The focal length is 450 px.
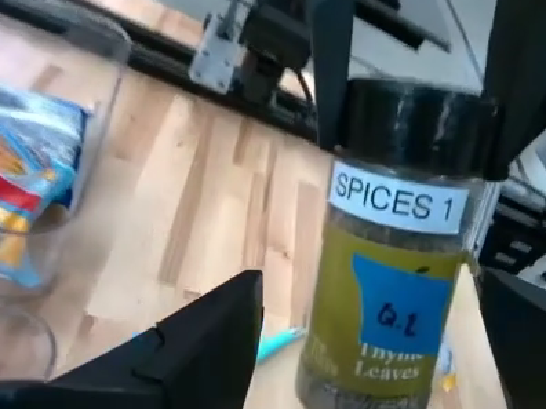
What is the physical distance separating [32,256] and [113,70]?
29.0cm

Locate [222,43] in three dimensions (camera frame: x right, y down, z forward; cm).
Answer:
(-7.0, -23.1, 65.6)

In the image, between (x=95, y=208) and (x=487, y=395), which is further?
(x=487, y=395)

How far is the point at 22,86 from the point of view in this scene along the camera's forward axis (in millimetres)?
492

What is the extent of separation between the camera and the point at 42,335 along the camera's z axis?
1.147ft

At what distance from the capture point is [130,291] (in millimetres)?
396

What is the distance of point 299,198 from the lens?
554 mm

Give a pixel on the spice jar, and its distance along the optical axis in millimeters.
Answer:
(393, 307), 114 millimeters

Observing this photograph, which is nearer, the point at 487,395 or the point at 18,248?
the point at 18,248

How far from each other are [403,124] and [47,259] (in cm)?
34.8

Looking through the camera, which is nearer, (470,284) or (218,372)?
(218,372)

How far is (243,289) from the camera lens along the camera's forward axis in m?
0.092

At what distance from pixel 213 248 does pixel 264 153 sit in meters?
0.170

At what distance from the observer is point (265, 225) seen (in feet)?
1.653

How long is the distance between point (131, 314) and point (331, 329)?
29.5 centimetres

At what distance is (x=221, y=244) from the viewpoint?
0.465 m

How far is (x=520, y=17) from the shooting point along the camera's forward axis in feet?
0.394

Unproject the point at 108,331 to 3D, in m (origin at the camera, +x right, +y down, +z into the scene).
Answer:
(-0.127, 0.100, 0.369)
